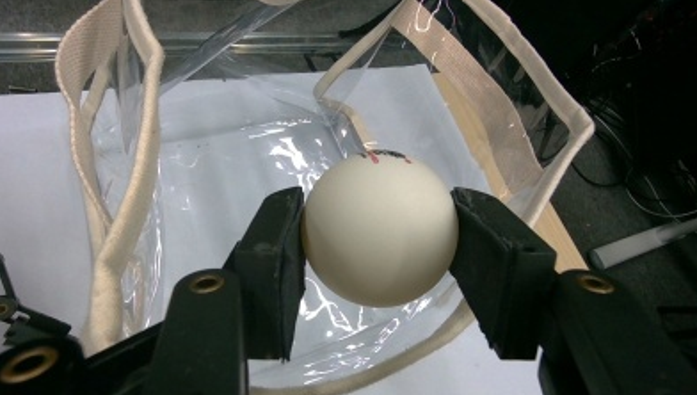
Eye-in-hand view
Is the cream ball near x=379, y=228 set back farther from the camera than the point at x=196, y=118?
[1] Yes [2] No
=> 2
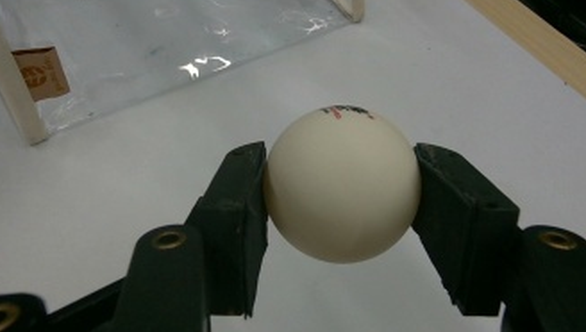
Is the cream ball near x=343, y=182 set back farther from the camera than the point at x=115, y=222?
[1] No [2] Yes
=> 1
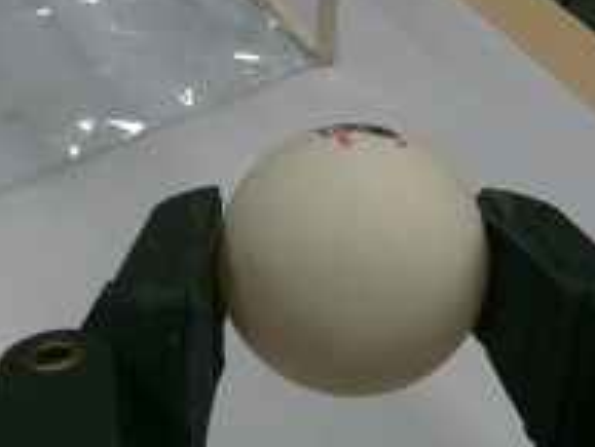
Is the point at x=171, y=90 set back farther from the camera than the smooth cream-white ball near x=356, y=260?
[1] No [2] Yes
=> 2
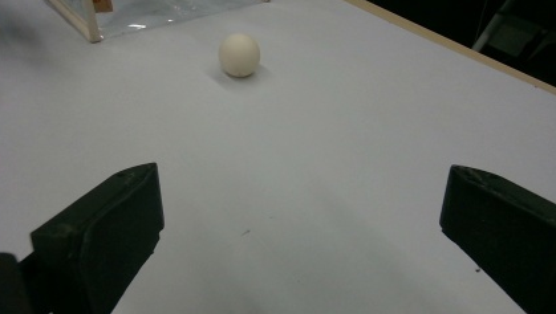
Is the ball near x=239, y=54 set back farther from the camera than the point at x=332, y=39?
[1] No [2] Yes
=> 1
